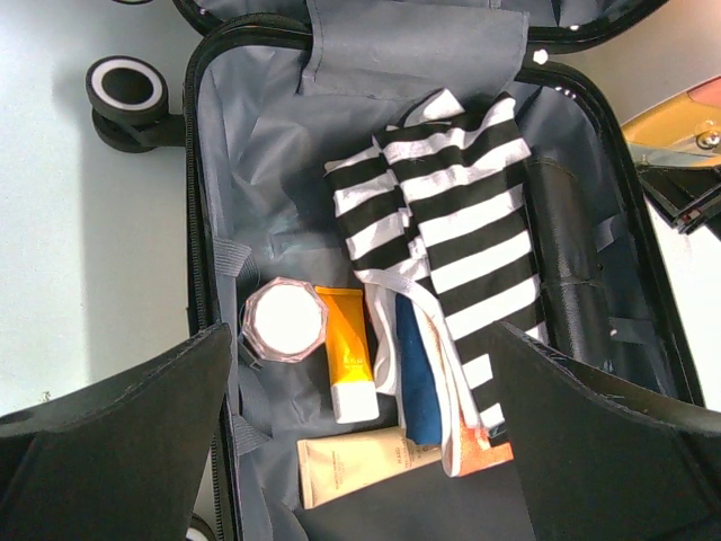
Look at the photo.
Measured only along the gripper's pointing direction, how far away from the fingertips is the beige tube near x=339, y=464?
1.0 inches
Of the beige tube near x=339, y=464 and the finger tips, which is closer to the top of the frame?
the finger tips
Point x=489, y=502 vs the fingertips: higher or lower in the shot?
lower
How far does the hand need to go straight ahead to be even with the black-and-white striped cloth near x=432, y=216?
6.7 inches
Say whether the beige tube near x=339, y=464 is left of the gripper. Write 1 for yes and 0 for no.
1
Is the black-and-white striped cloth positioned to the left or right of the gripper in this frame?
right
